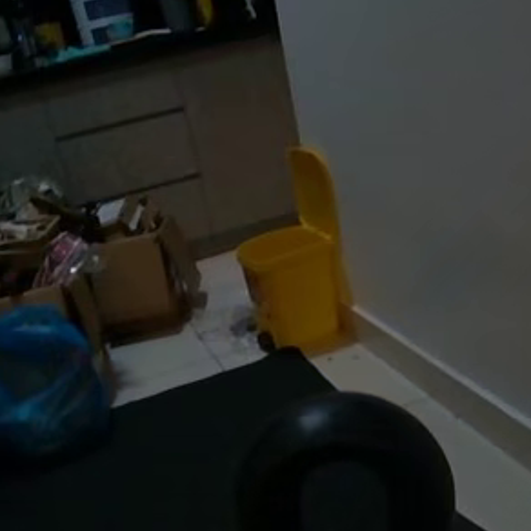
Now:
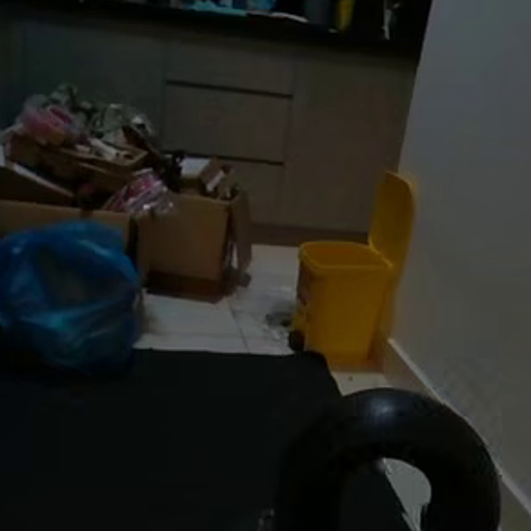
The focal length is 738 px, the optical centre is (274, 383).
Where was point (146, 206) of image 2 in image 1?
[73, 269]
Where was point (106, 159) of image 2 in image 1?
[18, 239]
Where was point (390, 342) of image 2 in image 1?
[355, 310]
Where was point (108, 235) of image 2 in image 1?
[44, 312]
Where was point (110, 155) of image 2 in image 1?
[21, 234]
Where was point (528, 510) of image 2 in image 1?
out of view
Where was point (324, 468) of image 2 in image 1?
on the gripper
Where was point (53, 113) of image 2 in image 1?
out of view
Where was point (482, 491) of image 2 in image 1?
on the gripper
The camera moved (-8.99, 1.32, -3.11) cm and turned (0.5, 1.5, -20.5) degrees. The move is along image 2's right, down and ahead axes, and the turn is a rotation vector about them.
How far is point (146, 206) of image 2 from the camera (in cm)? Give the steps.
In image 1: (73, 269)
Lens distortion: small
With the camera's turn undone = (73, 269) rotated by (-0.5, -1.5, 20.5) degrees = (105, 208)
Disparity in x = 105 - 146 = -41 px
Pixels from centre = 105 - 274 = -169 px
Depth = (focal length * move right - pixels from centre * move ahead) / disparity = (738 * (-8.99) - (-169) * (-3.11)) / (-41) = (-6634.62 - 525.59) / (-41) = -7160.21 / (-41) = 174.6 cm
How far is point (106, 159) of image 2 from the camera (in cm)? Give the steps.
In image 1: (18, 239)
Lens distortion: small
With the camera's turn undone = (18, 239) rotated by (-0.5, -1.5, 20.5) degrees = (63, 160)
Disparity in x = 63 - 106 = -43 px
Pixels from centre = 63 - 274 = -211 px
Depth = (focal length * move right - pixels from centre * move ahead) / disparity = (738 * (-8.99) - (-211) * (-3.11)) / (-43) = (-6634.62 - 656.21) / (-43) = -7290.83 / (-43) = 169.6 cm
